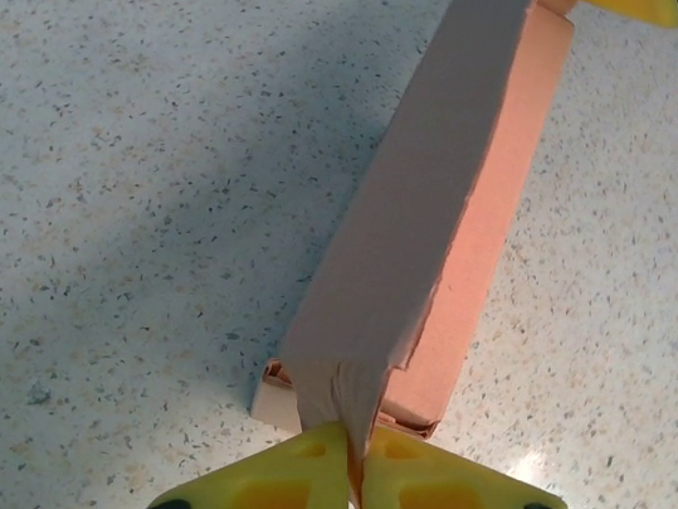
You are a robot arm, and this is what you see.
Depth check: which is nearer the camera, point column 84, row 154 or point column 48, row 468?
point column 48, row 468
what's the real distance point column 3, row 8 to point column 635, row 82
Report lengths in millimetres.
367
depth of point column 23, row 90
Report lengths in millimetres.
220
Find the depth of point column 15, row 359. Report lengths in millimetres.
182
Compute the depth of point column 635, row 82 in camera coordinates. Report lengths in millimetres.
325
